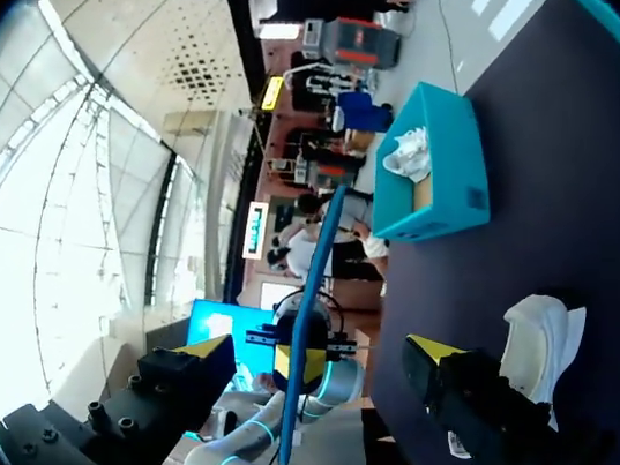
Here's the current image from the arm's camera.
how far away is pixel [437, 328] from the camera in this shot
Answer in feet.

I'd say 1.6 ft.

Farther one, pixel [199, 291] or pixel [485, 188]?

The farther one is pixel [199, 291].

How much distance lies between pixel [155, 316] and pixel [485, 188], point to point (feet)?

Around 20.7 ft.

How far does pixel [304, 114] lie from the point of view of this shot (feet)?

The depth is 21.6 ft.

